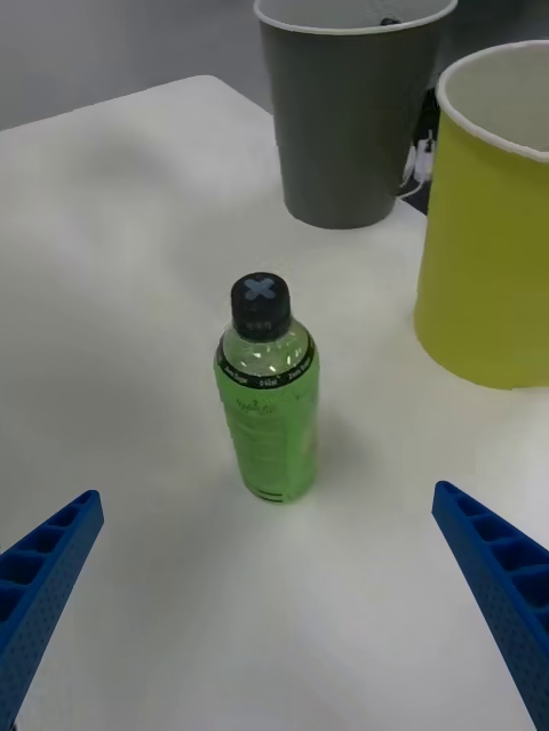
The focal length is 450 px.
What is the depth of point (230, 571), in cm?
33.4
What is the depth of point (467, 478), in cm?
37.1
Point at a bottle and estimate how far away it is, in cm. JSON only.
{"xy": [268, 374], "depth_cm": 24.2}
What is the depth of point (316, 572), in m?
0.331
